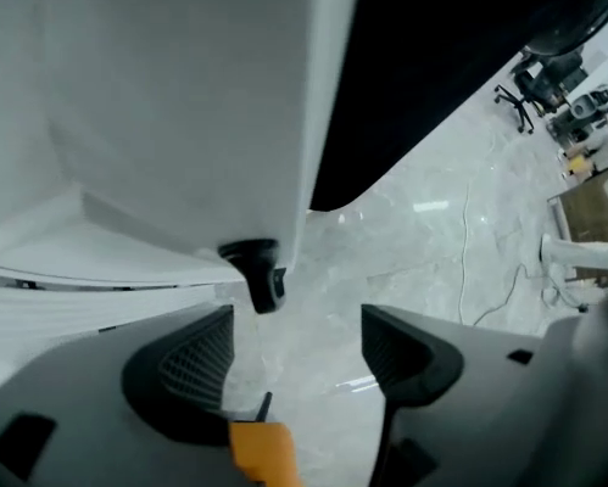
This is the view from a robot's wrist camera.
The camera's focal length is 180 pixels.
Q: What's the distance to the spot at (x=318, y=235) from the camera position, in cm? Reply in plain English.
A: The depth is 66.3 centimetres.
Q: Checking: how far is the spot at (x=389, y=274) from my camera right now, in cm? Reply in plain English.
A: The spot at (x=389, y=274) sits about 65.4 centimetres away.
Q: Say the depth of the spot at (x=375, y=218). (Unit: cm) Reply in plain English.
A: Approximately 68.9 centimetres.
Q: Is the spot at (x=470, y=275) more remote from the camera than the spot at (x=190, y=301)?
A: yep
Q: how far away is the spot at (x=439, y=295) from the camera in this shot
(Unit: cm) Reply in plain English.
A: Estimated at 64.8 centimetres.
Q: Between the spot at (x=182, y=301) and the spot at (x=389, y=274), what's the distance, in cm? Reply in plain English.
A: Roughly 66.1 centimetres in a straight line.
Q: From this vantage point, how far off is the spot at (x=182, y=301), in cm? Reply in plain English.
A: That's 40.0 centimetres.
